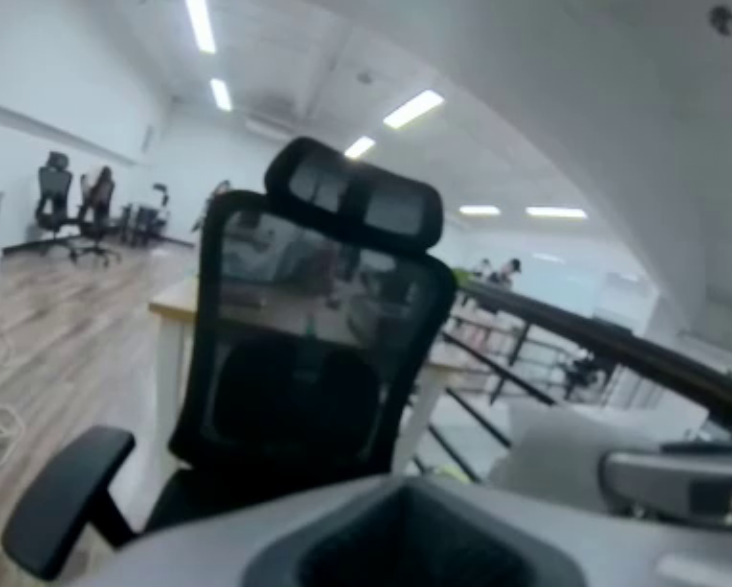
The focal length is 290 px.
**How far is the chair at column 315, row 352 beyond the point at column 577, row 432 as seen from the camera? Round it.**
40 cm

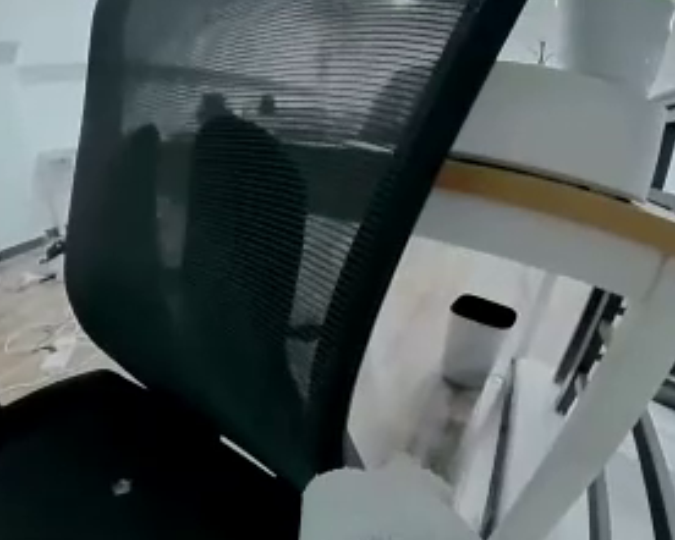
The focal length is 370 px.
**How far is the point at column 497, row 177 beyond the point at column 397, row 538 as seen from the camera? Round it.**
21 cm

